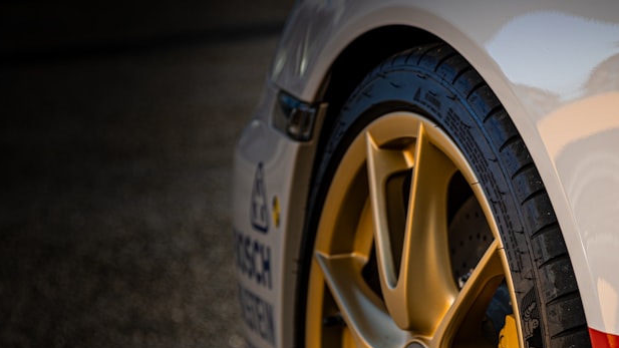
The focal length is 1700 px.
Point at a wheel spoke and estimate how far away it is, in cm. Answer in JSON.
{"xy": [424, 246], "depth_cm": 164.0}
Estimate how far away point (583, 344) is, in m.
1.41
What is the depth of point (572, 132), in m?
1.39
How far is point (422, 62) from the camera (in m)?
1.59
